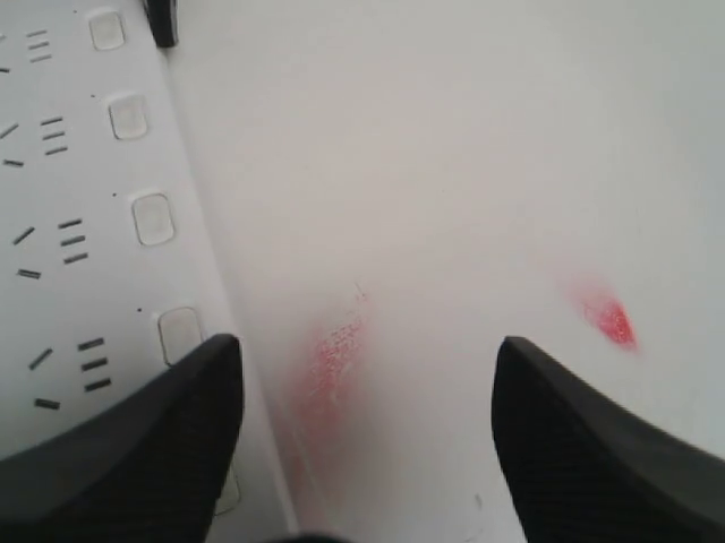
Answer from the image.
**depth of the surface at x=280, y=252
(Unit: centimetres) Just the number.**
21.1

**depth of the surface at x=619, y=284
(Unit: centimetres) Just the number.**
21.2

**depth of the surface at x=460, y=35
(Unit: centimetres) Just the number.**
25.5

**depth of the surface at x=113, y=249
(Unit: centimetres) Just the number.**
17.9

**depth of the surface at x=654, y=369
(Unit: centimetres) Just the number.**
20.1

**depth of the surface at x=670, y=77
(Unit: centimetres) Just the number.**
25.0

